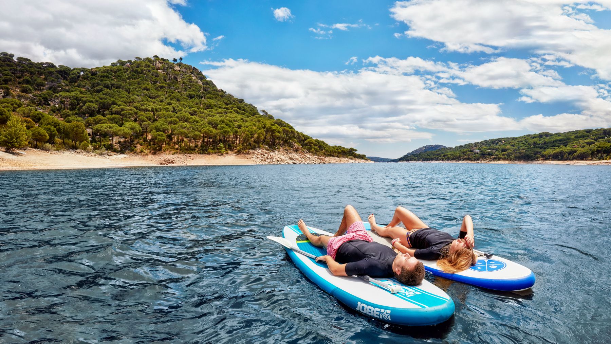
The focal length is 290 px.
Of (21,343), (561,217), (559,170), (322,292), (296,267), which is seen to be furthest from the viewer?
(559,170)

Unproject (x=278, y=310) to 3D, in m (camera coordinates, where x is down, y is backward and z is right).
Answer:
(2.45, -5.15, -0.48)

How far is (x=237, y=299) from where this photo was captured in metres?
5.55

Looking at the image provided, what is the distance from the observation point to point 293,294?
5.80m

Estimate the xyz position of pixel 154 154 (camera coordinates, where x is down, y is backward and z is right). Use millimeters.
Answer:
(-4293, -72312, -37498)

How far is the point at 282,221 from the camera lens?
12609mm

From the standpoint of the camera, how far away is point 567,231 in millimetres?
10727

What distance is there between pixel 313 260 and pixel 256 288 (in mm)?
1497

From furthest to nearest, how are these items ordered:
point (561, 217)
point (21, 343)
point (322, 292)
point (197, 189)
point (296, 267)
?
point (197, 189) → point (561, 217) → point (296, 267) → point (322, 292) → point (21, 343)

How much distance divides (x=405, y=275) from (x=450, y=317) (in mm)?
924

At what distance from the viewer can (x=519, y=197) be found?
64.8ft

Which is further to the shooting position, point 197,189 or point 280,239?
point 197,189

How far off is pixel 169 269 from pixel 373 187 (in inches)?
918

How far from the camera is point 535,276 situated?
259 inches

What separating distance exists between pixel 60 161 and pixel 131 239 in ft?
169

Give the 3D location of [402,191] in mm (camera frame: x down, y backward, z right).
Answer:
(1586, -24328, 8113)

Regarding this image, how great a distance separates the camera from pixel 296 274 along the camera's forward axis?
6773 millimetres

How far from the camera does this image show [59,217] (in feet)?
39.1

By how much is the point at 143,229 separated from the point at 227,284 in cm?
610

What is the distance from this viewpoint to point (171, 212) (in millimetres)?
13773

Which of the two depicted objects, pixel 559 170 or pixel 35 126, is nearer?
pixel 35 126

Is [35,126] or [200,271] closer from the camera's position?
[200,271]

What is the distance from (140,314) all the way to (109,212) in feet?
34.1
